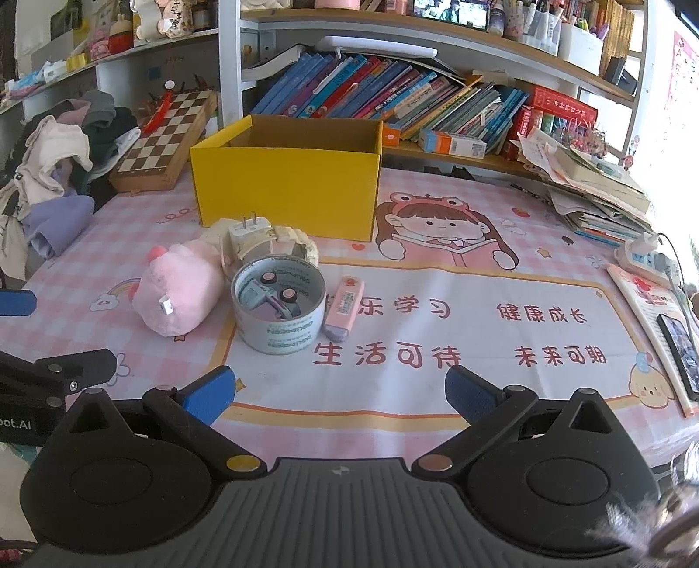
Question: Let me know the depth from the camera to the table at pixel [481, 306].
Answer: Approx. 338 millimeters.

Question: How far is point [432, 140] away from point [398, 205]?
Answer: Approx. 234 millimeters.

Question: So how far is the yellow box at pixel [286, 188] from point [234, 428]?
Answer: Approx. 277 millimeters.

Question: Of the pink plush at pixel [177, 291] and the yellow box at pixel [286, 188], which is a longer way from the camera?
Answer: The yellow box.

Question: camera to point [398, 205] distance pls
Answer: Approx. 506 millimeters.

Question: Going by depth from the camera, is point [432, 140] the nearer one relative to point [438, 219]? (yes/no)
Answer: No.

